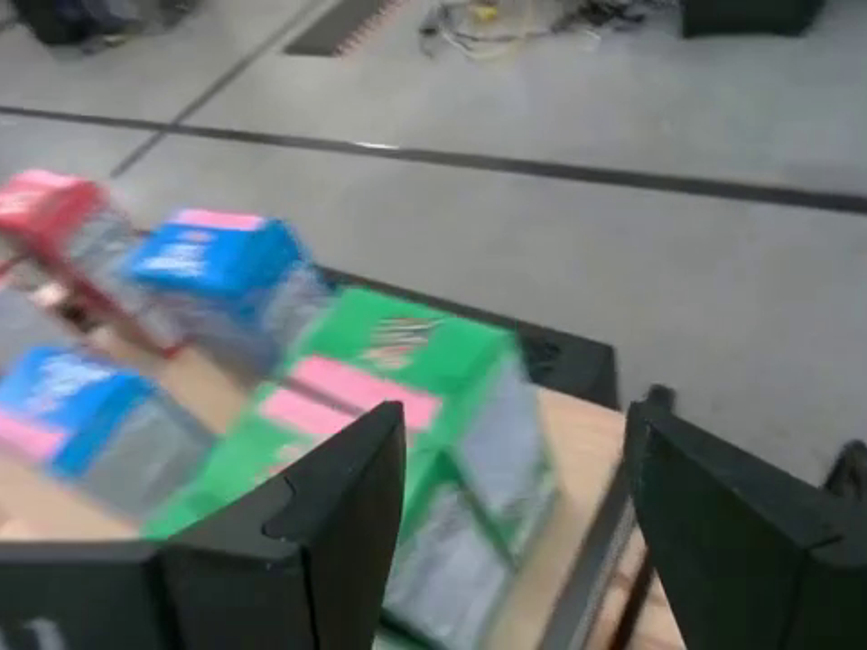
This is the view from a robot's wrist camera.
<question>Along the viewing direction, how far away is the blue cereal box seen at (69,412)?
A) 20.9 centimeters
B) 14.3 centimeters</question>
<answer>A)</answer>
<question>Find the left/right offset of the blue cereal box seen at (69,412) relative to the tips of the gripper.
A) 15.3 centimeters left
B) 15.3 centimeters right</question>
<answer>A)</answer>
